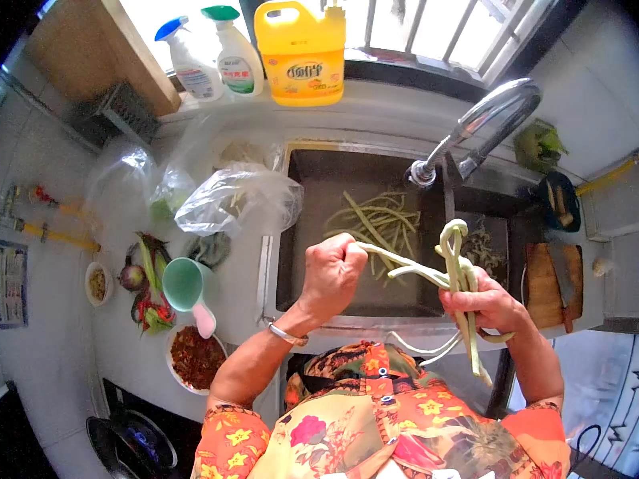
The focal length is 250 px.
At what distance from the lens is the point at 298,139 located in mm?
539

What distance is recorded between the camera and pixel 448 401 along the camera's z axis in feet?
0.67

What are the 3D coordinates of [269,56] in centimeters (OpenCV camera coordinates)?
(-8.6, -30.4, 32.0)

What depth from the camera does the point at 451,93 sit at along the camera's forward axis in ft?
1.49

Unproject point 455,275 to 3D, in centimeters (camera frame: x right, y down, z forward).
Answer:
(14.8, 3.8, 23.9)

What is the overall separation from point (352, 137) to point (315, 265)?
0.38 metres

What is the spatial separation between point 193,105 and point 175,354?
60.0cm

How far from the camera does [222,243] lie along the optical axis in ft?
1.62

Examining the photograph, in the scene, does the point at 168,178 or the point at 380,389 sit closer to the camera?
the point at 380,389

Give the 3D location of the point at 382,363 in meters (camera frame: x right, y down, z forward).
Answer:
(0.103, 0.206, 0.365)

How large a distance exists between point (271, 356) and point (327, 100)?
1.494ft

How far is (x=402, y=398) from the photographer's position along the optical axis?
0.771 feet

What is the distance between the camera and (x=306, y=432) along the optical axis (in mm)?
187

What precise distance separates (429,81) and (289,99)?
336mm

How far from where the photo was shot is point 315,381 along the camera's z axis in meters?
0.36

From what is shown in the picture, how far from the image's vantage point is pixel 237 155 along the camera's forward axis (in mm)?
516

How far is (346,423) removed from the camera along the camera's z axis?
201 mm

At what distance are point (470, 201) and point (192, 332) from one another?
811mm

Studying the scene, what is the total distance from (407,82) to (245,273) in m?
0.58
